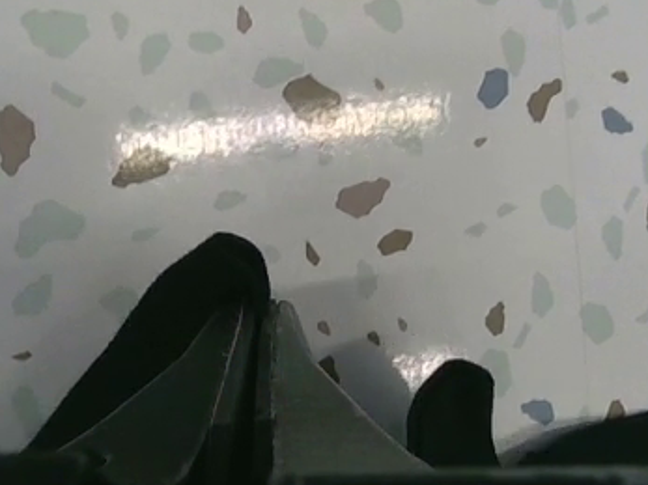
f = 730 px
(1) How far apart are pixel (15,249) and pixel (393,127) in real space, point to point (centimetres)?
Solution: 13.2
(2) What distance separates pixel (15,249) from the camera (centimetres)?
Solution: 22.2
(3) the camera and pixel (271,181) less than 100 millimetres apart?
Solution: no
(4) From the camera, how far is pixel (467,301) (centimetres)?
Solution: 27.5
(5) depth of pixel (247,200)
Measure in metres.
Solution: 0.244
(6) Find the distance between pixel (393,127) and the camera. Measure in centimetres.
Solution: 25.8
